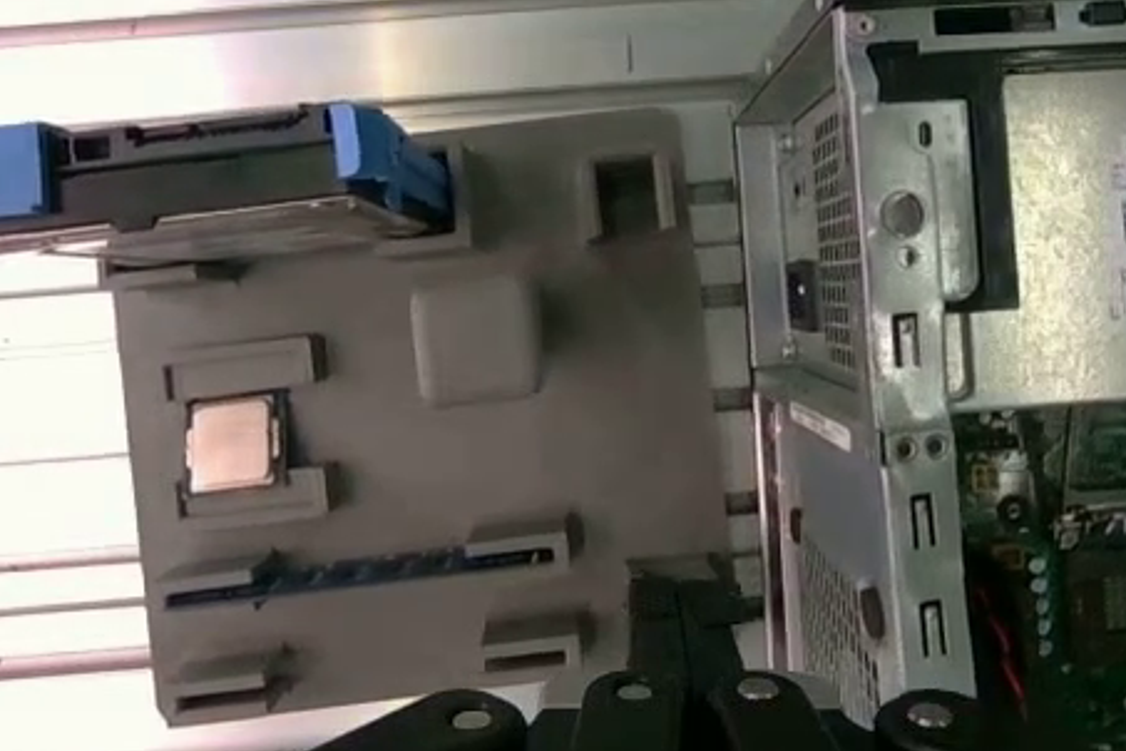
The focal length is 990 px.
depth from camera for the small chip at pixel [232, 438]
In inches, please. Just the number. 14.0
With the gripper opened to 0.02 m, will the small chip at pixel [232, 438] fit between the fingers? No
